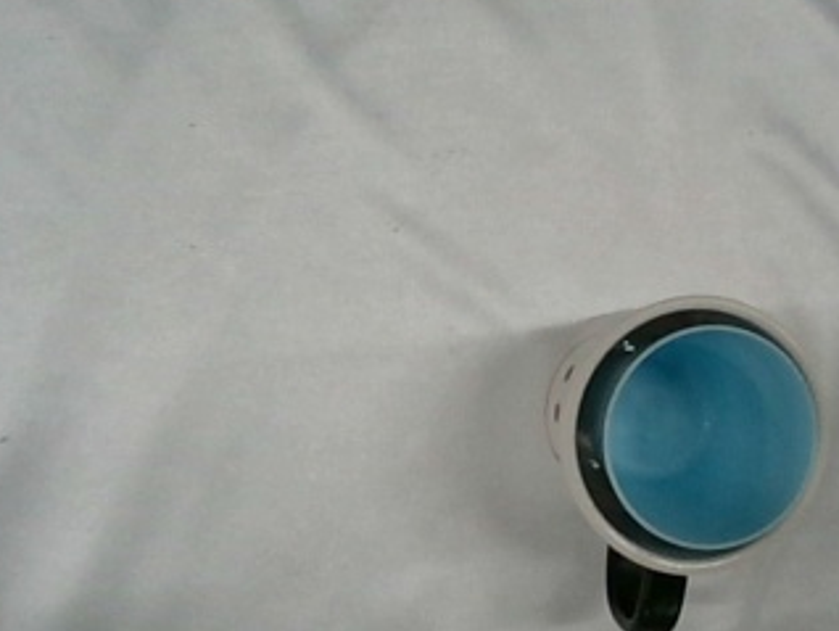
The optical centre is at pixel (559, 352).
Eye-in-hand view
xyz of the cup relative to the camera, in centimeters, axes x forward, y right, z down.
(42.1, 5.1, 2.8)
